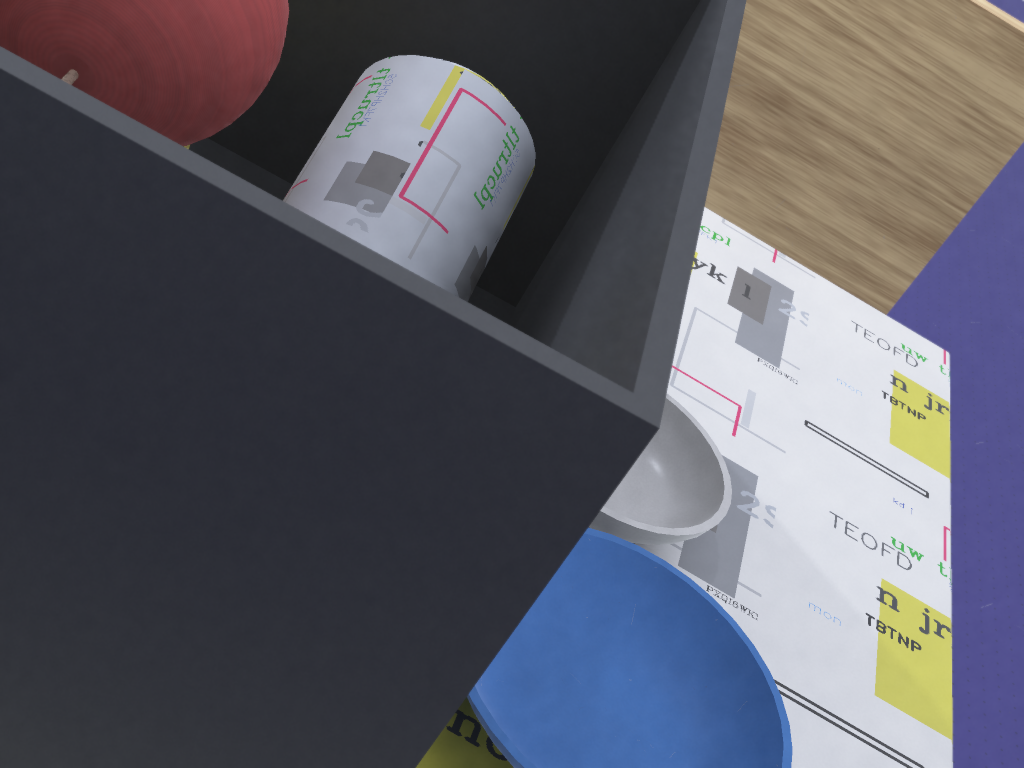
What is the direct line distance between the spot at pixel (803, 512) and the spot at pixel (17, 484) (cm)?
35.8 cm
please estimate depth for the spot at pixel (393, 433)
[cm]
24.2 cm
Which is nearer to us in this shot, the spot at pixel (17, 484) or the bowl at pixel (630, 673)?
the spot at pixel (17, 484)
